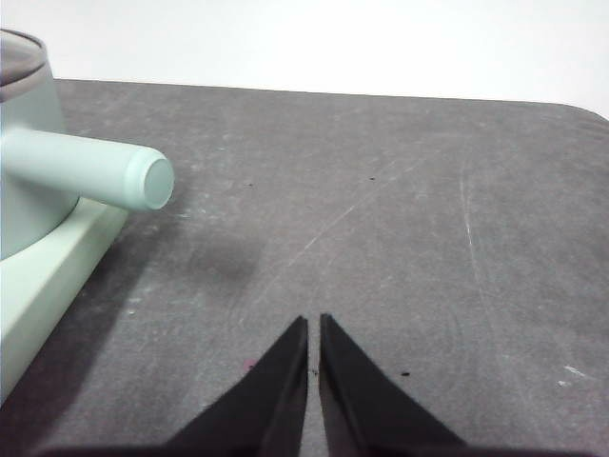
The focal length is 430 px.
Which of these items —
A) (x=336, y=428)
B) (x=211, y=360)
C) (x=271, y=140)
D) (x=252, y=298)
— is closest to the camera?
(x=336, y=428)

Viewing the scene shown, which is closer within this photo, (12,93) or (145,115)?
(12,93)

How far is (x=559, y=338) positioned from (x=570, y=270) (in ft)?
0.270

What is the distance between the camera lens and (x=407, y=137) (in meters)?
0.553

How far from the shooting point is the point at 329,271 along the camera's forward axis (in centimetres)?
32.5

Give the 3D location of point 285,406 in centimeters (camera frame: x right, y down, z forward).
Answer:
(-0.5, 3.4, 8.2)

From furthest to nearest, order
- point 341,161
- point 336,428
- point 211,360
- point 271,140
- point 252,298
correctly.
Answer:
point 271,140 > point 341,161 > point 252,298 > point 211,360 > point 336,428

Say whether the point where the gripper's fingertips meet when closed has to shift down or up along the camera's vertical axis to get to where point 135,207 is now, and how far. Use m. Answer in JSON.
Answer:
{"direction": "up", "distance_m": 0.039}

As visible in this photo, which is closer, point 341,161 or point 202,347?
point 202,347

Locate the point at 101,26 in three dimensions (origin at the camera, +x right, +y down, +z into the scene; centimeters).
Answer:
(-31.4, -29.9, 64.2)

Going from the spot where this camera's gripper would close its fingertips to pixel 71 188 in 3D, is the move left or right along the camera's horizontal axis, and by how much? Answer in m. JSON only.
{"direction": "left", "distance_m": 0.117}

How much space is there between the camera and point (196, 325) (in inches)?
10.77

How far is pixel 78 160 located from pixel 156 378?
124 millimetres

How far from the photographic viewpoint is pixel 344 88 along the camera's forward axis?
0.684 m

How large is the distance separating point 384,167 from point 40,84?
33.7 cm

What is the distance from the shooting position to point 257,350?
26.0 cm

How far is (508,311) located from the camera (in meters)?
0.299

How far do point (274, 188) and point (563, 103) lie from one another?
0.534m

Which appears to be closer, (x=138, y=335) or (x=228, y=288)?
(x=138, y=335)

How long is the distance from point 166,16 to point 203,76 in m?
0.095

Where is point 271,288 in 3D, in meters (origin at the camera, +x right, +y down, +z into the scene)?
(-0.029, 0.044, 0.306)

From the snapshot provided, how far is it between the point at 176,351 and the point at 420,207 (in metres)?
0.259

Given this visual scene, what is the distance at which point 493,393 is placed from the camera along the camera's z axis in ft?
0.800

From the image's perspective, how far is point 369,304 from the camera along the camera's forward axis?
0.980 ft

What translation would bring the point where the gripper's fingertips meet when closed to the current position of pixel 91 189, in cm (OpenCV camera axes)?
(-10.4, -4.7, 7.9)

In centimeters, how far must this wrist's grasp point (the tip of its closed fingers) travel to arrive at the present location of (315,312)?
16.8

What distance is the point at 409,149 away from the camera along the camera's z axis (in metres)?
0.521
